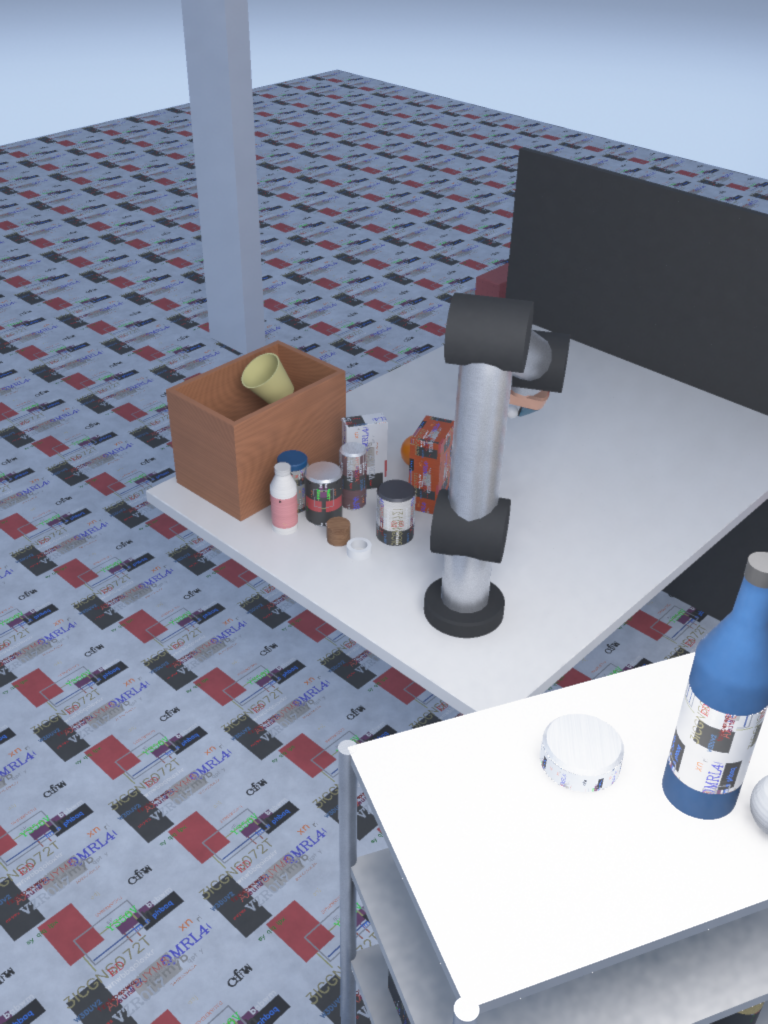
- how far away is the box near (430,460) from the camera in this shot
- Approximately 2.03 m.
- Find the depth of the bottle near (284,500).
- Approximately 1.99 m.
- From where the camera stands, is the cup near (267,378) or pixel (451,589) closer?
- Pixel (451,589).
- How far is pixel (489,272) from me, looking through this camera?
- Approximately 3.41 m.
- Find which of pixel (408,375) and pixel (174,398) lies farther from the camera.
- Pixel (408,375).
